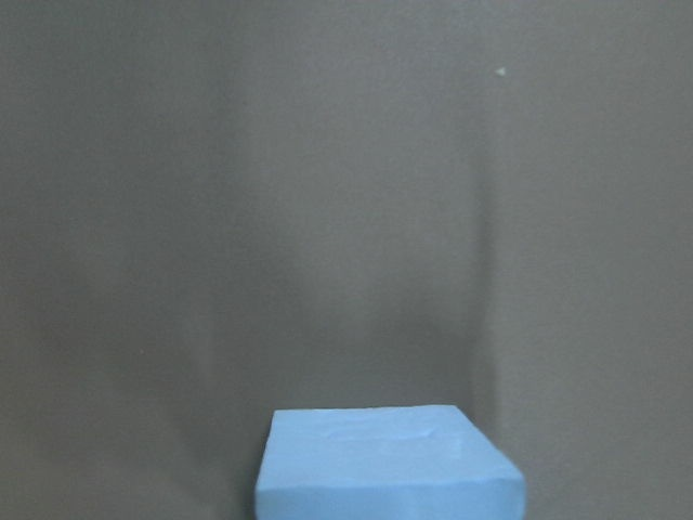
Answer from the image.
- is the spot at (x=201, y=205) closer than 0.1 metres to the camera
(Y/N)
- N
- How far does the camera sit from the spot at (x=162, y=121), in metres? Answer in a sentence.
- The estimated depth of the spot at (x=162, y=121) from the camera is 0.18 metres.
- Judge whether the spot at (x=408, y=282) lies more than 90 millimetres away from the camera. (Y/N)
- Y
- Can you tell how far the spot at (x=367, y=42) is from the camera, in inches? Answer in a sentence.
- The camera sees the spot at (x=367, y=42) at a depth of 7 inches.
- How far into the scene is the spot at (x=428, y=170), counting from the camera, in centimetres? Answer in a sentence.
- From the lens, the spot at (x=428, y=170) is about 19 centimetres away.
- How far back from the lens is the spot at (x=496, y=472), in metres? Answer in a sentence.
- In this image, the depth of the spot at (x=496, y=472) is roughly 0.13 metres.
